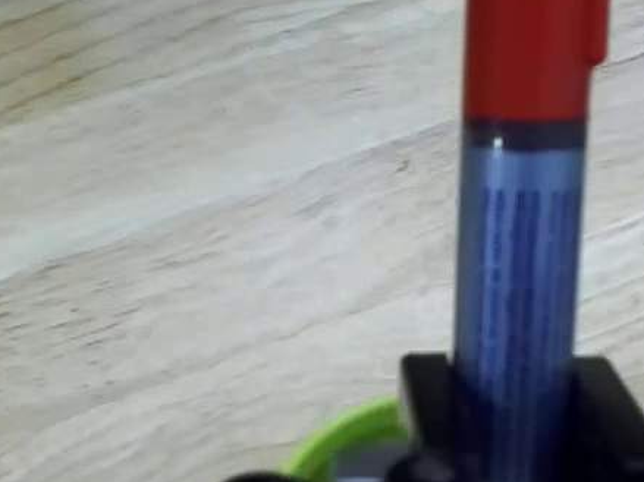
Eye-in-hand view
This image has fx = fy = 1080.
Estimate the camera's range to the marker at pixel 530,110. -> I'd say 15.0 cm.
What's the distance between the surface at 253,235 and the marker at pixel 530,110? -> Just about 21.4 cm.
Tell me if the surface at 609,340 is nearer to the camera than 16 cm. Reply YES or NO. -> NO
